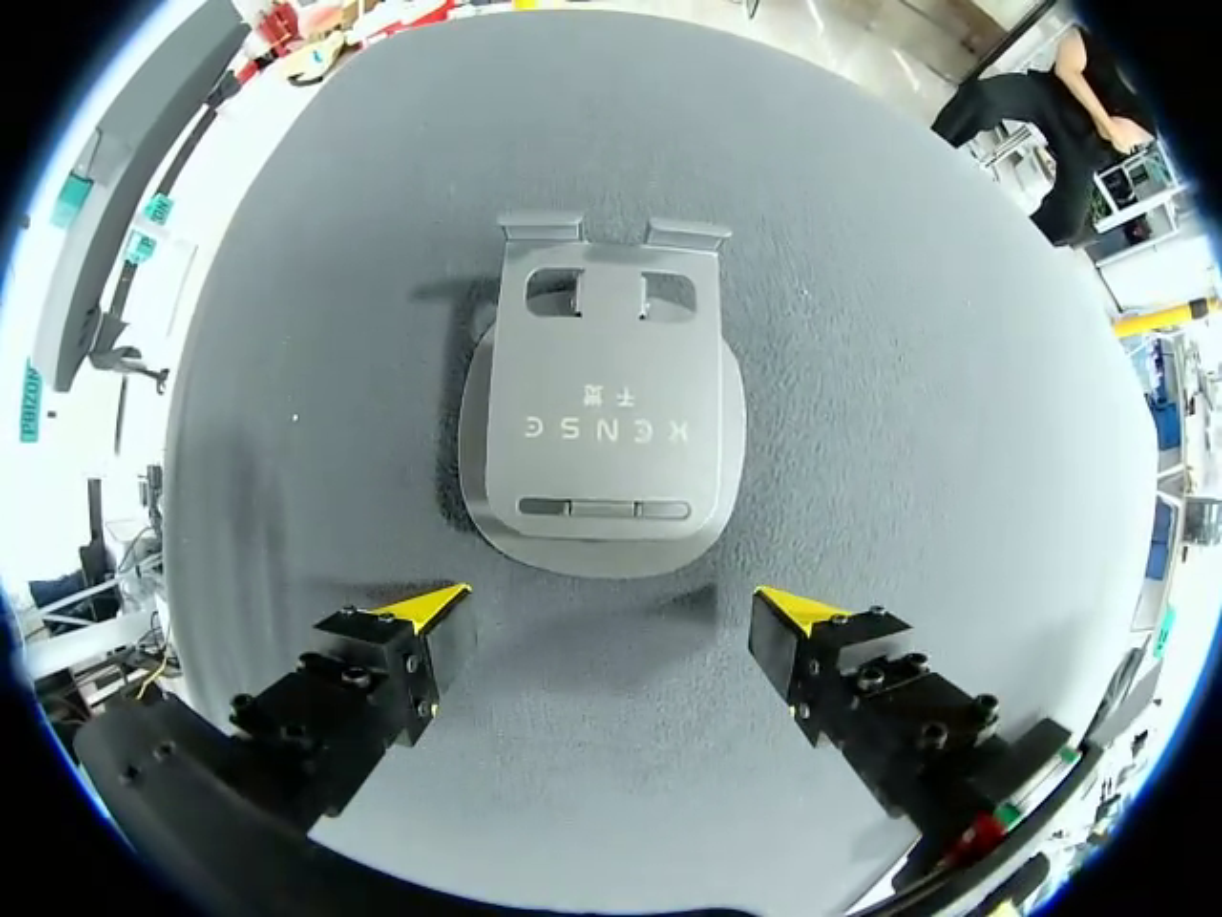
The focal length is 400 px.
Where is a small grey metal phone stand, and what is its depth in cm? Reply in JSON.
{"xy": [604, 409], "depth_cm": 9.8}
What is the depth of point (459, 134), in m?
0.116
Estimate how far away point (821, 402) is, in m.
0.119
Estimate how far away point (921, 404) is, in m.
0.121
